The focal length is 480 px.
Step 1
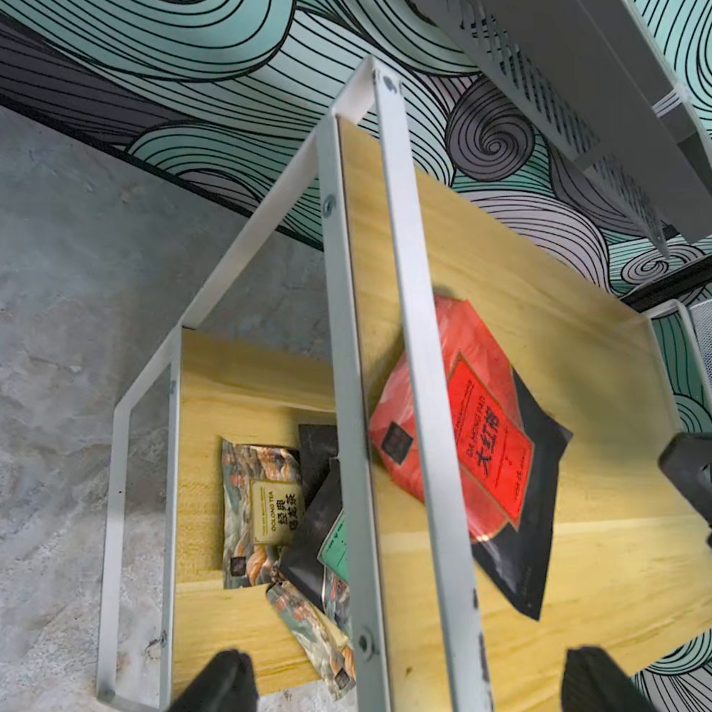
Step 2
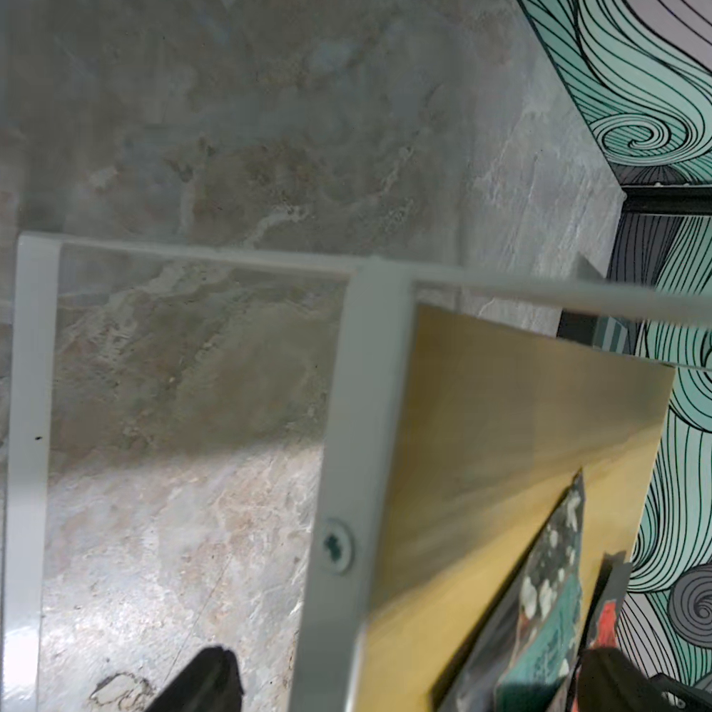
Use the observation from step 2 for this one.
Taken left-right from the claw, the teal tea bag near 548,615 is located 42 mm to the right.
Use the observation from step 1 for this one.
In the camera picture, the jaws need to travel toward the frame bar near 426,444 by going up.
